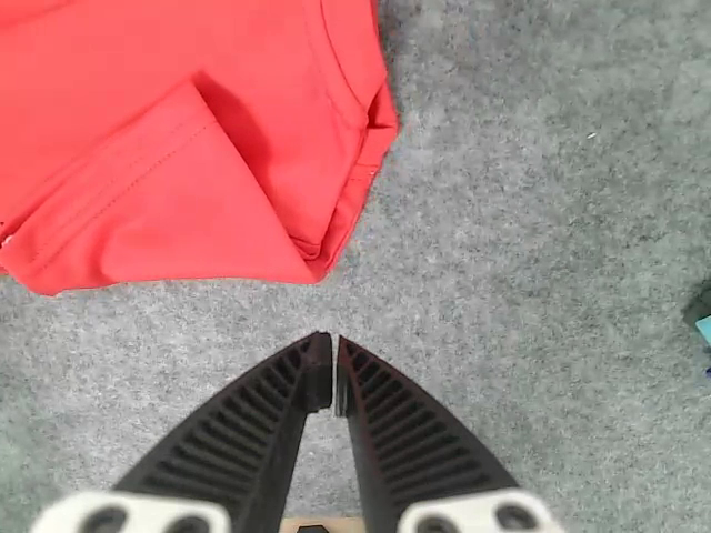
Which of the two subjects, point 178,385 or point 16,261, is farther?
point 178,385

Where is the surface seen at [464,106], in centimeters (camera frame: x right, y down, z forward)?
(4.1, -6.8, 21.0)

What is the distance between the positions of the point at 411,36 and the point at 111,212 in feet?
0.47

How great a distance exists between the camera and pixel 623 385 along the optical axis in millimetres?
251

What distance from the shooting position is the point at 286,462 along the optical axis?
101 mm

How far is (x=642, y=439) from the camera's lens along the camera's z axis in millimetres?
258

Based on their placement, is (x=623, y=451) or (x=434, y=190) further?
(x=623, y=451)

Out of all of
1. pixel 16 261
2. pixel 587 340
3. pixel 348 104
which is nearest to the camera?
pixel 348 104

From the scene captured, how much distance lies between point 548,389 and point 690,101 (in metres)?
0.14

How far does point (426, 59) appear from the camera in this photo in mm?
206

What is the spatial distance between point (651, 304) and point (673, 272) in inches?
0.70

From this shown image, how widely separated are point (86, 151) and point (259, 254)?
8.2 centimetres

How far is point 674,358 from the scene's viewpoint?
0.805 feet

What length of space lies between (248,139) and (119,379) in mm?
145

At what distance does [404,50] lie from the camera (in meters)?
0.20

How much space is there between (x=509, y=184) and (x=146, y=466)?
18.4 centimetres

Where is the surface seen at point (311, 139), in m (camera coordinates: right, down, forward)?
(-0.022, -0.051, 0.200)

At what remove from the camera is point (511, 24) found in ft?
0.66

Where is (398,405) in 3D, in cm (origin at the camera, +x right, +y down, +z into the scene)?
(0.7, 2.9, 10.6)

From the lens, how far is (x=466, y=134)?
214 millimetres

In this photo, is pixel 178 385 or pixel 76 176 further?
pixel 178 385

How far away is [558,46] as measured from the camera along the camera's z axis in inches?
7.98

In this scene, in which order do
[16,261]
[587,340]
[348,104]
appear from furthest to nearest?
[587,340]
[16,261]
[348,104]
